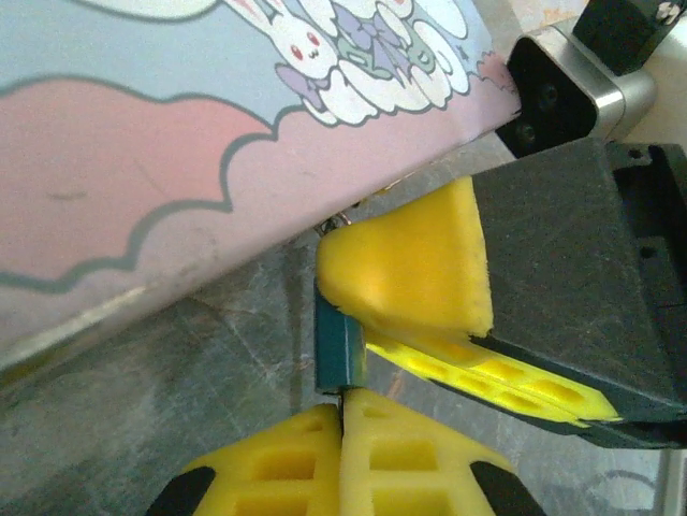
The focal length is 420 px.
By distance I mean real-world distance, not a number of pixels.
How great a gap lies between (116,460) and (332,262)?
6.4 centimetres

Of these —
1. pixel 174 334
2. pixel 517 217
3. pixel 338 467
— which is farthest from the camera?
pixel 174 334

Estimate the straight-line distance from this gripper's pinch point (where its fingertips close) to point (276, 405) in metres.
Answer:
0.036

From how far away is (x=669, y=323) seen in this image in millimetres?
80

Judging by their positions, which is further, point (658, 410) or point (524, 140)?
point (524, 140)

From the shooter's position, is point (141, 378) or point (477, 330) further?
point (141, 378)

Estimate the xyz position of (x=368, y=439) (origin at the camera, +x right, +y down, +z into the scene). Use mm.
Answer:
(5, 30, 71)

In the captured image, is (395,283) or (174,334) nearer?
(395,283)

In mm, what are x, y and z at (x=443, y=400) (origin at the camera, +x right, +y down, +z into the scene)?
(45, 60, 178)

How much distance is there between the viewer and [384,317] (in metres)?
0.086

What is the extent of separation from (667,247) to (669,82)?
66 millimetres

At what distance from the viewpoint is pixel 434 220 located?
0.088 metres

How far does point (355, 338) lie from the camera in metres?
0.092

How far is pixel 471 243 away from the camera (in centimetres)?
8.3

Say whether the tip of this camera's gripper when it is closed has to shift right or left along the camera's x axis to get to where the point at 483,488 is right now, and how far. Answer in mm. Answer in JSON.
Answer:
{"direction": "right", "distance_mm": 18}

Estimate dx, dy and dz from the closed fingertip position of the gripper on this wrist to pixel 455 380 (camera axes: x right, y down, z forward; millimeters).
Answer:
(27, -5, 9)

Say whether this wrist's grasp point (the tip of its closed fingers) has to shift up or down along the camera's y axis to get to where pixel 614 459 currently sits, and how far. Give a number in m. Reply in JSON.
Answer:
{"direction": "down", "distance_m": 0.101}

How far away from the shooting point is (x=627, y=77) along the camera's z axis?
0.408 feet

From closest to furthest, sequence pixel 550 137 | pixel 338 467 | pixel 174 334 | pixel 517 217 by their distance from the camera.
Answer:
pixel 338 467
pixel 517 217
pixel 174 334
pixel 550 137

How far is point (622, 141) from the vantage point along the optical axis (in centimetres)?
14.2

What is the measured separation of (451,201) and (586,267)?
0.028 m

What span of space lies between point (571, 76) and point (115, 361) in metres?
0.149

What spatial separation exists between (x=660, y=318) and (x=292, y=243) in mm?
106

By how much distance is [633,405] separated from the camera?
7.3 cm

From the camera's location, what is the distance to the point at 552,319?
7.6 cm

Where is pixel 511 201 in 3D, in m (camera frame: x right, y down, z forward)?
(0.036, -0.012, 0.087)

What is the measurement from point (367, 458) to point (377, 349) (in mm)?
43
